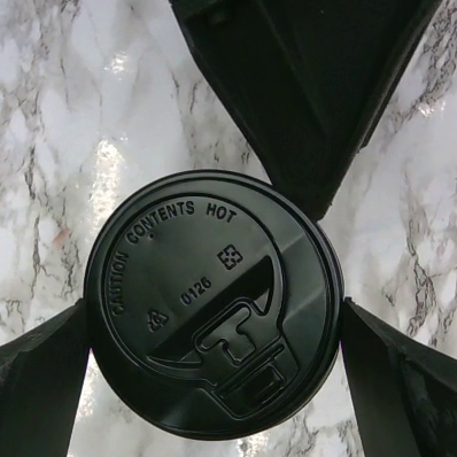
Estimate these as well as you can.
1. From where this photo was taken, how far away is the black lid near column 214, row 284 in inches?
5.5
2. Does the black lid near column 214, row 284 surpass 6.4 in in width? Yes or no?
No.
